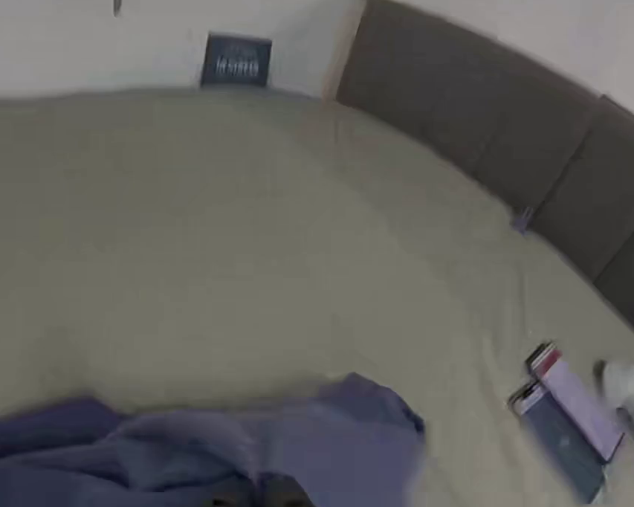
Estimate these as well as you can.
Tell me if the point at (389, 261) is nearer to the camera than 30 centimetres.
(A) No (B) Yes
(A)
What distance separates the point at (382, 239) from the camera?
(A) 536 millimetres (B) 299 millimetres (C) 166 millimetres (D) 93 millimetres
(A)
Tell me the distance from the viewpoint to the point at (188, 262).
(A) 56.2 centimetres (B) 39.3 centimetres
(B)
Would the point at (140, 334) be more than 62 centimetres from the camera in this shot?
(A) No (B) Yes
(A)
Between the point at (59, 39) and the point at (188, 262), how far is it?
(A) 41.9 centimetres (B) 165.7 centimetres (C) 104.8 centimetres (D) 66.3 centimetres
(D)
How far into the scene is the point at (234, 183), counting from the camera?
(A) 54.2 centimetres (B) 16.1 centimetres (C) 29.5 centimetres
(A)
